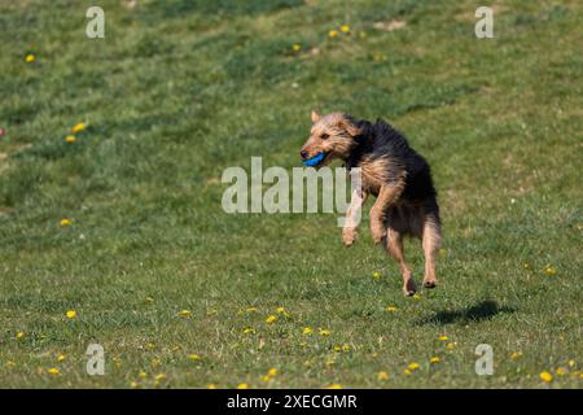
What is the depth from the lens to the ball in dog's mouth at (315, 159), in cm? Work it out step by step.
Edges: (303, 164), (326, 154)
True span parallel to the image plane ≈ 24.8 cm
Span in pixels = sqrt((326 - 303)^2 + (164 - 154)^2) = 25 px
Focal length ≈ 2050 px
Distance = focal length * true span / span in pixels = 2050 * 24.8 / 25 = 2033.6 cm
